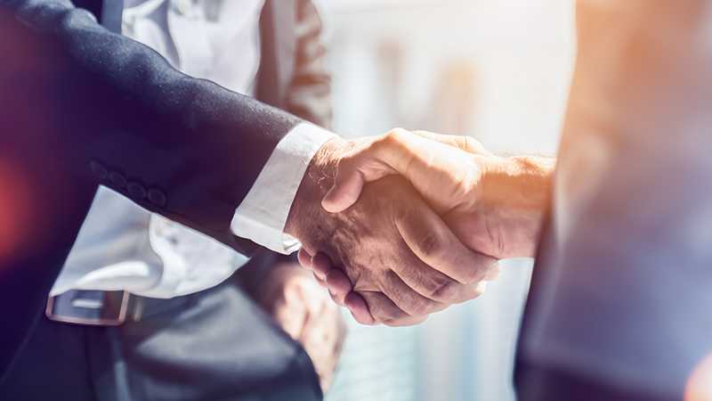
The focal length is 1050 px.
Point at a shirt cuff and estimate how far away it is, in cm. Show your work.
Location: (279, 190)
Endpoints: (254, 241), (310, 124)
Span in pixels = √((310 - 254)² + (241 - 124)²) = 130 px
Real span ≈ 7.5 cm
Depth = focal length × real span / span in pixels = 1050 × 7.5 / 130 = 60.6 cm
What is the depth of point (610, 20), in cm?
40.9
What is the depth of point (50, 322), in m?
0.65
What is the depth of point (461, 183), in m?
0.59
